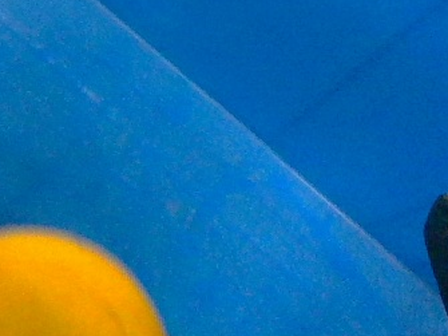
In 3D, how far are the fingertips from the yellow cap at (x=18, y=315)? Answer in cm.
4.5 cm.
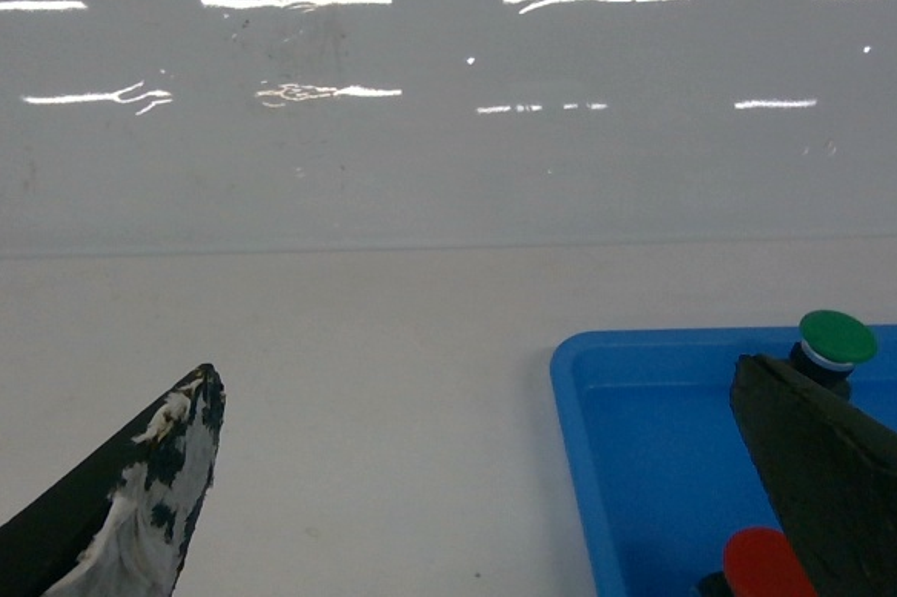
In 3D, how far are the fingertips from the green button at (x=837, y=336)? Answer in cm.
33.6 cm.
